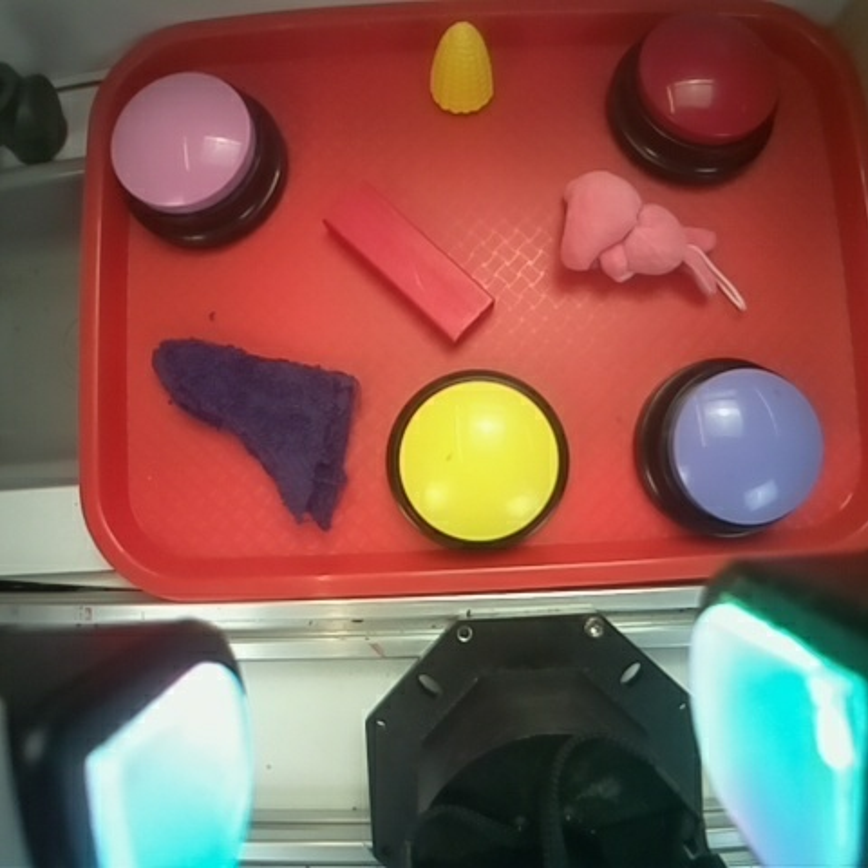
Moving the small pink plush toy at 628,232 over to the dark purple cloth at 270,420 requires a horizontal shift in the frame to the left.
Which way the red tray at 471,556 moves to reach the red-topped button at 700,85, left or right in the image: right.
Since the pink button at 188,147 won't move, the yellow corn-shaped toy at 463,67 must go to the left in the image to meet it.
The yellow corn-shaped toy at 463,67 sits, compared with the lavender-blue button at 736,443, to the left in the photo.
